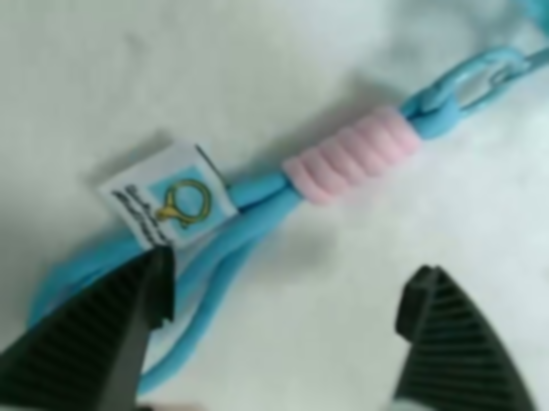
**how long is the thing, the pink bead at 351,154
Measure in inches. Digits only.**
1.3

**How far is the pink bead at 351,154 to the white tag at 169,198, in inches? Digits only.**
2.1

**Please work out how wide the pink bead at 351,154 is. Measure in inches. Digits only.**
0.6

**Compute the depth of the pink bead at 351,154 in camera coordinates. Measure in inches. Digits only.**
5.5

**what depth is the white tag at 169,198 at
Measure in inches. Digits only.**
6.1

